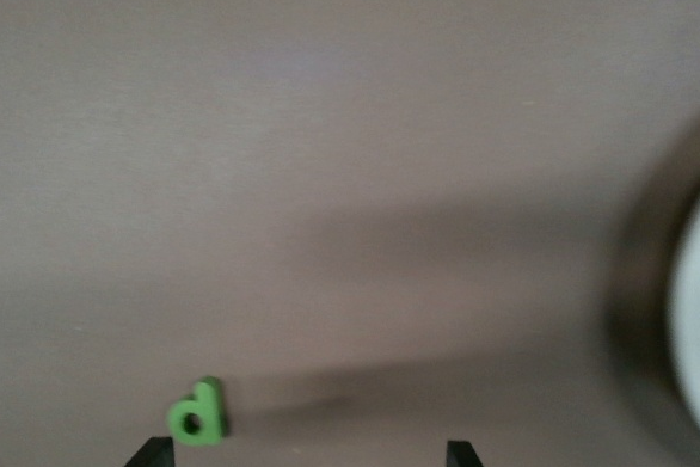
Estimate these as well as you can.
Which side would I find the green p-like letter at 196,417 on relative to my fingers, left or right? Reply in plain English.
Should be left.
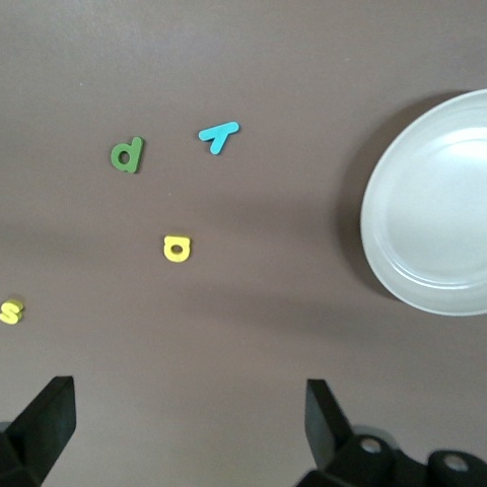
Which side would I find the green p-like letter at 132,149 on relative to my fingers, left or right? Reply in plain English.
Should be left.
